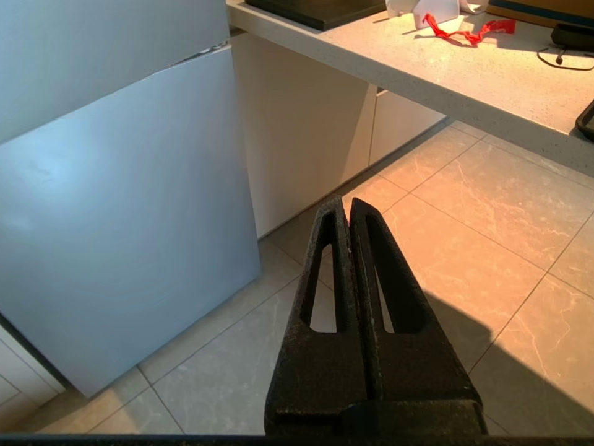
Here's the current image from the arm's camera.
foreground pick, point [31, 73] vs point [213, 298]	point [31, 73]
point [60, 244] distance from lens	84 cm
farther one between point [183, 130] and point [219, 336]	point [219, 336]
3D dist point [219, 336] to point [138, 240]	46 cm
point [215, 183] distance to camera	103 cm
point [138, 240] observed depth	96 cm
